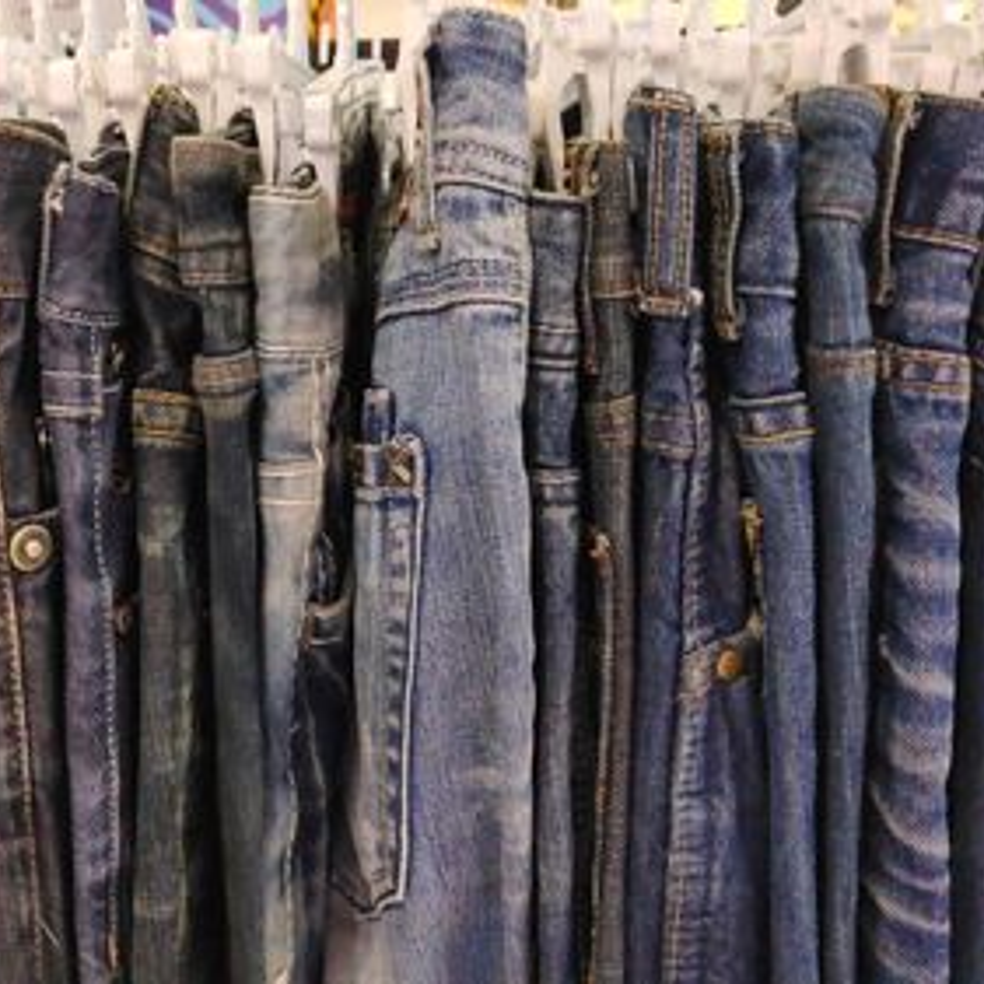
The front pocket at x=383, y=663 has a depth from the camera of thirty-one centimetres.
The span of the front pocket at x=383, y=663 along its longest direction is thirteen centimetres.
